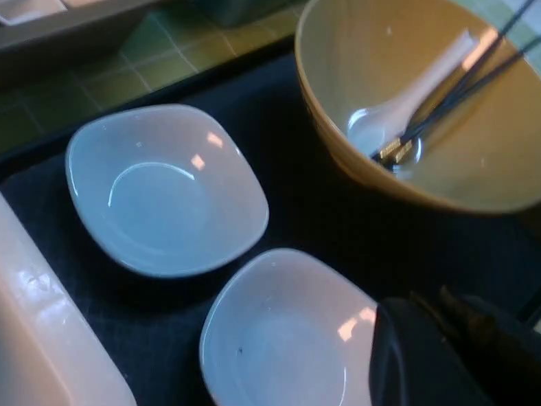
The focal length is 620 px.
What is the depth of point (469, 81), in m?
0.498
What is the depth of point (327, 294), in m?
0.409
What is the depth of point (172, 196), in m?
0.432
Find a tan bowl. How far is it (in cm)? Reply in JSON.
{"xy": [378, 26], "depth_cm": 51.1}
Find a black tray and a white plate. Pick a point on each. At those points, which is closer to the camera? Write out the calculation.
Black tray: at (504, 257), depth ≈ 49.1 cm
White plate: at (165, 189), depth ≈ 43.3 cm
Depths: 43.3 < 49.1
Answer: white plate
